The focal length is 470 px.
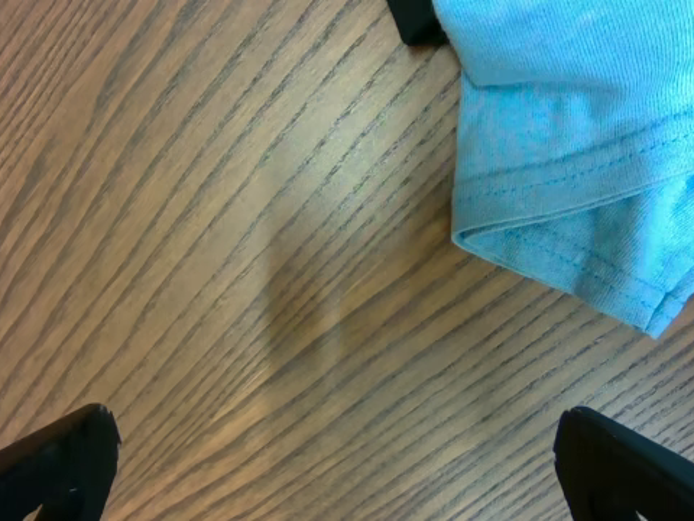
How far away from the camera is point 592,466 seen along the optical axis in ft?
0.274

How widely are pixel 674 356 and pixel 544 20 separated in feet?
0.376

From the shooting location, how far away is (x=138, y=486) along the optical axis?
0.650 feet

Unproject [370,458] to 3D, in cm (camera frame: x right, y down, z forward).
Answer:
(0.9, 7.5, 17.9)

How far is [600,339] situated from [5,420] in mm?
244

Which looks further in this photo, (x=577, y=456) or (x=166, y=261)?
(x=166, y=261)

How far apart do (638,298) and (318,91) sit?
12.0 cm

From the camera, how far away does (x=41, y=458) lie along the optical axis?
70mm

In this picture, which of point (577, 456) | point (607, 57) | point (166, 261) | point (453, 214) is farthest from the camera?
point (166, 261)

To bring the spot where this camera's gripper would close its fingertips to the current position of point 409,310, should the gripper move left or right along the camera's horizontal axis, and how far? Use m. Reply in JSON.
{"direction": "right", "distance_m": 0.025}

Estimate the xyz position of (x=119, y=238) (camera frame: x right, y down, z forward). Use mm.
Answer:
(-87, -9, 177)

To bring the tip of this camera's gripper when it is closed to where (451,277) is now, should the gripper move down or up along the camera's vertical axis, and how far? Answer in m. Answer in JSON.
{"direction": "up", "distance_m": 0.029}

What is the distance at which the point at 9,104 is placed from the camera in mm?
173

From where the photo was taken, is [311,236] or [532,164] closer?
[532,164]

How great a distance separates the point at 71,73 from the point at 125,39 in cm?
2.5

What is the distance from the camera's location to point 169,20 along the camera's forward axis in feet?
0.520

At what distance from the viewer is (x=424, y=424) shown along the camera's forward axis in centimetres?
17.3

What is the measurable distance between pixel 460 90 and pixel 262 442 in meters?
0.148

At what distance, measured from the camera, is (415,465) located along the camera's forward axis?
17.7 centimetres

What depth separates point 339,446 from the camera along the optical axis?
0.591ft

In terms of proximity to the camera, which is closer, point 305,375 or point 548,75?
point 548,75

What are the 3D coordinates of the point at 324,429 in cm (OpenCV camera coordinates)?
(-0.9, 6.4, 18.0)

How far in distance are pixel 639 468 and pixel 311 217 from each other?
0.119 metres

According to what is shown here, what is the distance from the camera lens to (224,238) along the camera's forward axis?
171 millimetres

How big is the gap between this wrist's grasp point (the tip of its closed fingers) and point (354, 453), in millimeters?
94

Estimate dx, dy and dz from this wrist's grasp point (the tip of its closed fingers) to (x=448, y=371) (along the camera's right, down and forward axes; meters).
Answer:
(0.039, 0.005, 0.073)

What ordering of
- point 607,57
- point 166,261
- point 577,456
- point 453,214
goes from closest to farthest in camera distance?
point 577,456 → point 607,57 → point 453,214 → point 166,261
